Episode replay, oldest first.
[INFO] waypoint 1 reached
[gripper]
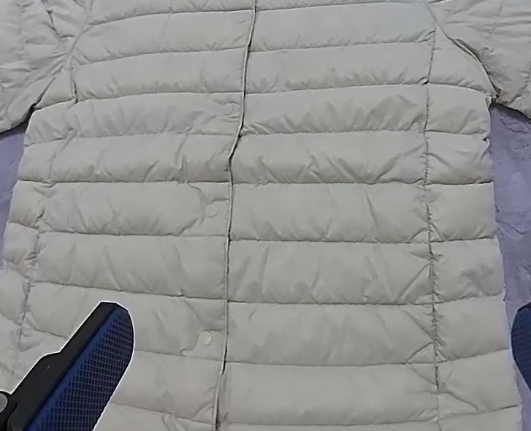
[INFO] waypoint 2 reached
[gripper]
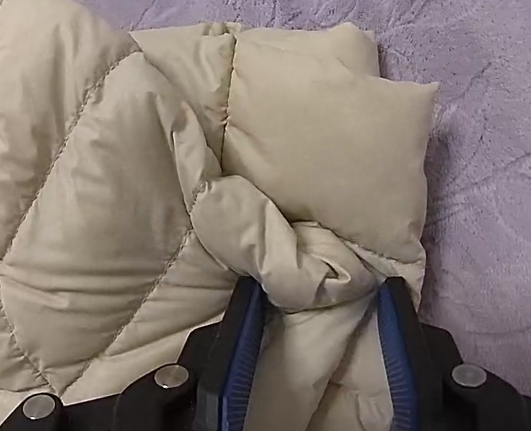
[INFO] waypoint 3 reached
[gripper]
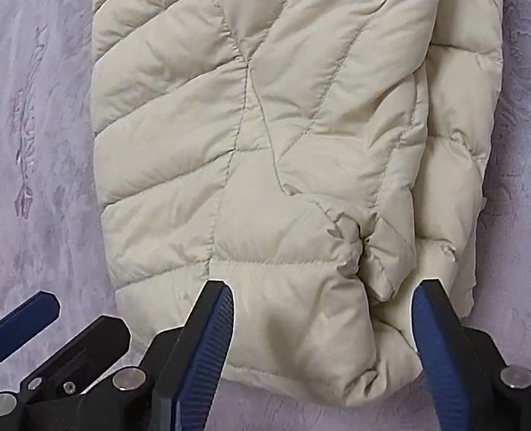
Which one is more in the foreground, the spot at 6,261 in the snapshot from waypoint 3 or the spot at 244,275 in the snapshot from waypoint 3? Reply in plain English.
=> The spot at 244,275 in the snapshot from waypoint 3, I think.
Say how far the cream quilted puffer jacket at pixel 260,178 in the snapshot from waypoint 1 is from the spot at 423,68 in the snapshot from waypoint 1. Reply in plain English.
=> About 15.4 cm.
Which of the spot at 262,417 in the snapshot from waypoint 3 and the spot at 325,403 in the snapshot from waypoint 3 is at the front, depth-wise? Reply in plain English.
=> The closer one is the spot at 325,403 in the snapshot from waypoint 3.
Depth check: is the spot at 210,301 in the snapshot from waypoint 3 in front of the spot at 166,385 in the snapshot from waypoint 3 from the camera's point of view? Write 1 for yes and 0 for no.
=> 0
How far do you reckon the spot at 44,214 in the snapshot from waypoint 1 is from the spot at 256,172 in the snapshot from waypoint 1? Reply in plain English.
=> roughly 18.9 cm
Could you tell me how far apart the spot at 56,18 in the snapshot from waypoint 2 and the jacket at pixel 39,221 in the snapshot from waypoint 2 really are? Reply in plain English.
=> Looks like 5.6 cm.
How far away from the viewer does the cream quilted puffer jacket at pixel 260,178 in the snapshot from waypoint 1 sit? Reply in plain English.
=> 32.9 cm.
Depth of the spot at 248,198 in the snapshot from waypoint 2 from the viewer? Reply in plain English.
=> Roughly 11.0 cm.
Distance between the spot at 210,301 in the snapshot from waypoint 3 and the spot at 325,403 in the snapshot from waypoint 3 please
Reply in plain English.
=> 6.7 cm
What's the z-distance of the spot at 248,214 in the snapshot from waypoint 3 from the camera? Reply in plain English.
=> Close to 17.0 cm.
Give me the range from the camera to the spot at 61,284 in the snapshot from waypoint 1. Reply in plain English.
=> 33.7 cm or so.
